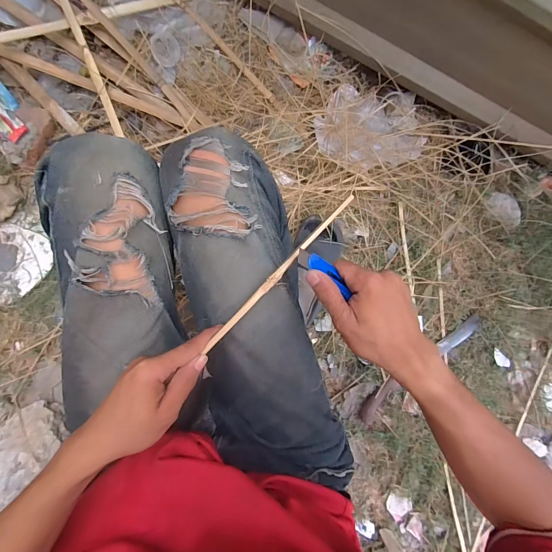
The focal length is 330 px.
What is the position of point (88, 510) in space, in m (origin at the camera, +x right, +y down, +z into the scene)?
(-0.214, 0.267, 0.372)

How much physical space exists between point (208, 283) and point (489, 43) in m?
0.857

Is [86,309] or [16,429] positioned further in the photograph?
[16,429]

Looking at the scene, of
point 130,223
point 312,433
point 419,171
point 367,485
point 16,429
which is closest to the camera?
point 130,223

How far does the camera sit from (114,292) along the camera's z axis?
337mm

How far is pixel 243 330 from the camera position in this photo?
371 mm

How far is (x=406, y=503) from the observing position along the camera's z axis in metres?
0.780

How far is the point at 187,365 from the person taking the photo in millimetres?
336

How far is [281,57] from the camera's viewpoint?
0.849 m

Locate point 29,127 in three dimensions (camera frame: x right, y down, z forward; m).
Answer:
(-0.540, -0.325, 0.714)

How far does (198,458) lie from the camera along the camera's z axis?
0.370 metres

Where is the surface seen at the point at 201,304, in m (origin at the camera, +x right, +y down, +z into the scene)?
(-0.089, 0.034, 0.389)

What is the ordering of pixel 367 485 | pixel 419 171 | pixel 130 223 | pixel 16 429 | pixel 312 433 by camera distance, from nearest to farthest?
pixel 130 223 → pixel 312 433 → pixel 16 429 → pixel 367 485 → pixel 419 171

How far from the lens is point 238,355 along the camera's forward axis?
0.383 metres

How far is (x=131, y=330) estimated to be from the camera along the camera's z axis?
0.356 m

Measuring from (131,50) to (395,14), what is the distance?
0.612m

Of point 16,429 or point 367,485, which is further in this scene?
point 367,485

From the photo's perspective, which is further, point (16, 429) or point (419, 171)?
point (419, 171)

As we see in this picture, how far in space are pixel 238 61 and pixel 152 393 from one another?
2.732ft

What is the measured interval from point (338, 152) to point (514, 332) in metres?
0.646

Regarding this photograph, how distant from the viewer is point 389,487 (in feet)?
2.532

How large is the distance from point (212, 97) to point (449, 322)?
2.709ft
